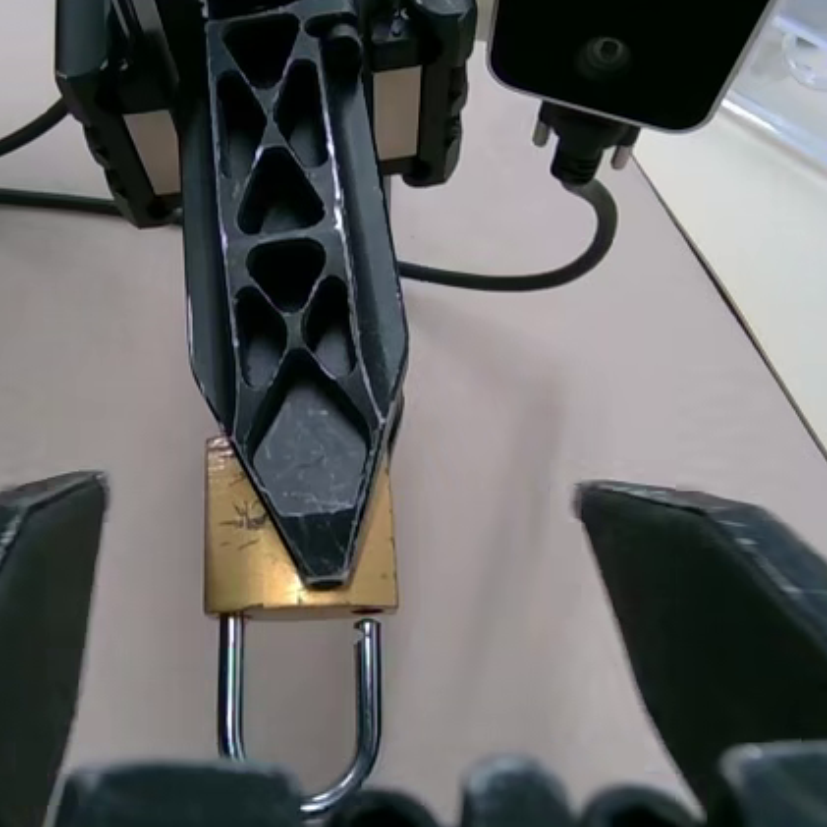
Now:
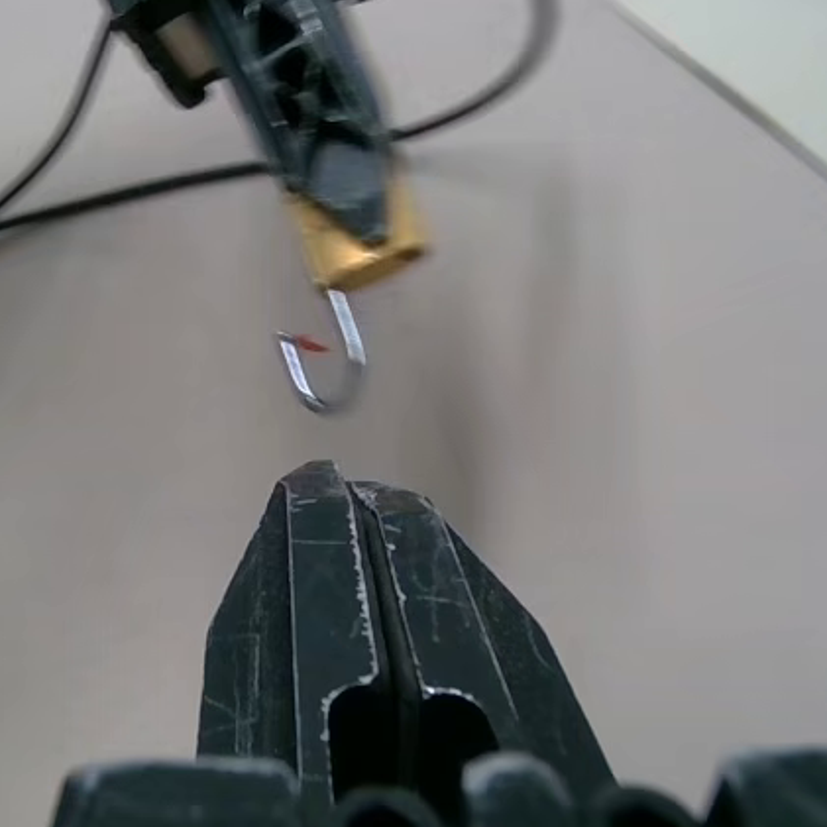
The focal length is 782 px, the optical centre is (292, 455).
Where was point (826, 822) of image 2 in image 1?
on the gripper
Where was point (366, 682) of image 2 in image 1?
on the gripper
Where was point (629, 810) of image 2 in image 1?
on the gripper
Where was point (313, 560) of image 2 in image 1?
on the gripper
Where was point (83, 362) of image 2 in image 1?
out of view
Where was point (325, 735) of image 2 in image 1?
on the gripper
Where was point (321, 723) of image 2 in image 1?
on the gripper
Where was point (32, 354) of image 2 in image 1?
out of view
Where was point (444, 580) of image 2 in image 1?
on the gripper
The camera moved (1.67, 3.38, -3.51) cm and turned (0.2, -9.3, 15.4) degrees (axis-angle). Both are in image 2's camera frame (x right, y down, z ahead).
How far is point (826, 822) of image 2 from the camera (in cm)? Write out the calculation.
Match in image 1: it moves with the camera, so can't triangulate
Depth by eye ≈ 4.8 cm
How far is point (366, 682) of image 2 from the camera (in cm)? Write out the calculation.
Match in image 1: it moves with the camera, so can't triangulate
Depth by eye ≈ 6.1 cm
